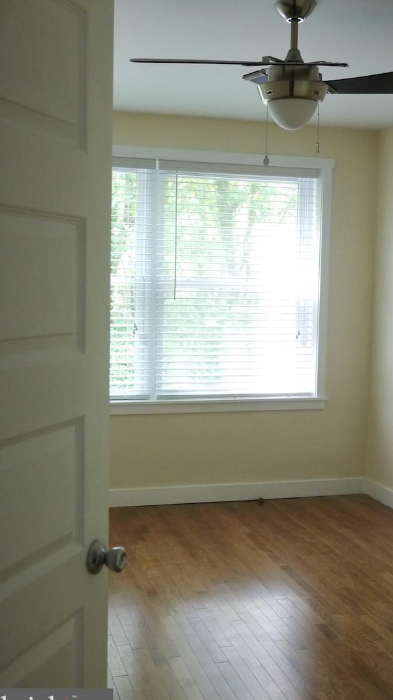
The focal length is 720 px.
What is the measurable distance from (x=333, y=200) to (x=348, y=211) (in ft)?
0.45

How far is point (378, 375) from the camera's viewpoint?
17.7 ft

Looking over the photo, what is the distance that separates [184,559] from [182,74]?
8.82 ft

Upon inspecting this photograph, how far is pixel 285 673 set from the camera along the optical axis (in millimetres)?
2864

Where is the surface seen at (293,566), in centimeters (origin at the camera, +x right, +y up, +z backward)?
(54, -121, -403)

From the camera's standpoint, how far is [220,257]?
5157 mm

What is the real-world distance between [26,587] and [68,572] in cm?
14

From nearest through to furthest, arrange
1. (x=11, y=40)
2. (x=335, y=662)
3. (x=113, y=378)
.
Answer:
1. (x=11, y=40)
2. (x=335, y=662)
3. (x=113, y=378)

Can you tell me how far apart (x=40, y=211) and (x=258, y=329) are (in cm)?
411

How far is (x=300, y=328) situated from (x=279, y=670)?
9.44 ft

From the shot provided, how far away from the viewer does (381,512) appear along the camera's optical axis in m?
5.04

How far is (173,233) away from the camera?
5063mm

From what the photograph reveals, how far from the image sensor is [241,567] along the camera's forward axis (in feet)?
13.1

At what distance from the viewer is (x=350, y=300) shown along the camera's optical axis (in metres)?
5.42

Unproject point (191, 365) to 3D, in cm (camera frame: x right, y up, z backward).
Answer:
(-3, -11, -516)

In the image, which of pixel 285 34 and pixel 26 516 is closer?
pixel 26 516

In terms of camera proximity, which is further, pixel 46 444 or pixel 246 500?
pixel 246 500

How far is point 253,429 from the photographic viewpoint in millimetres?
5274

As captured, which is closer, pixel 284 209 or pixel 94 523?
pixel 94 523

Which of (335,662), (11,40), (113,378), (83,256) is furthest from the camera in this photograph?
(113,378)

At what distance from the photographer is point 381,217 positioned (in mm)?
5328

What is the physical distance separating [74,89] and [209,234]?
3.86m

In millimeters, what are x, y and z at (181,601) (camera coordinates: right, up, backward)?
(-72, -1233, -3534)
